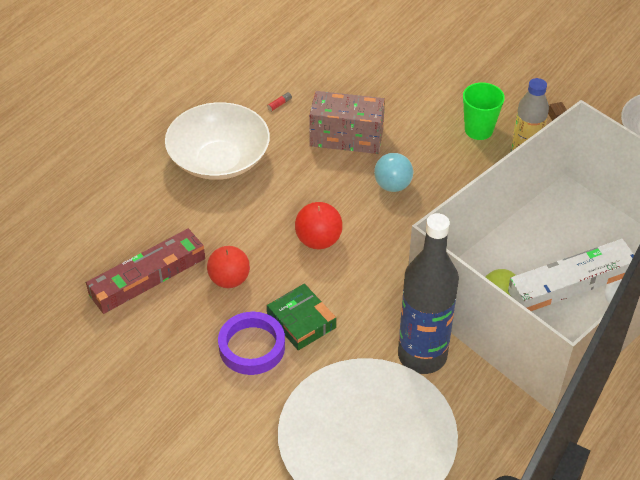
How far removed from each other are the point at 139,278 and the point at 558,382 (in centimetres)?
66.0

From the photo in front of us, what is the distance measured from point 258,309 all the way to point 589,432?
535mm

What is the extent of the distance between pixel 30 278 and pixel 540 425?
2.732 ft

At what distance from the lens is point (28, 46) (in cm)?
221.1

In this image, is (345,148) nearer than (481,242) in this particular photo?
No

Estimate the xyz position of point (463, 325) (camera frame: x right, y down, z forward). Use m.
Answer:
(0.217, 0.129, 1.721)

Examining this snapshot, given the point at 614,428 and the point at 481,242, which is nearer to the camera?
the point at 614,428

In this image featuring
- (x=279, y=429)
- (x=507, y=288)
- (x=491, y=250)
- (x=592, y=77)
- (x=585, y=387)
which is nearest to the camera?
(x=585, y=387)

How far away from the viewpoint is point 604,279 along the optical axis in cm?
172.3

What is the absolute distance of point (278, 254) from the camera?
1865mm

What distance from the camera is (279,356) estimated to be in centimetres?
171.5

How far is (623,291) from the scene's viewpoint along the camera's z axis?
1198 mm

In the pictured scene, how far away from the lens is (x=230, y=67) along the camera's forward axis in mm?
2170

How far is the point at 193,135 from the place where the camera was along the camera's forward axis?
202.7 centimetres

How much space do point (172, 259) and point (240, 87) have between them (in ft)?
1.506

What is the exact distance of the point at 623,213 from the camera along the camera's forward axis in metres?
1.920

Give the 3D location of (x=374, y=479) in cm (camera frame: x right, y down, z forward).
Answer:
(7.6, 33.5, 159.0)
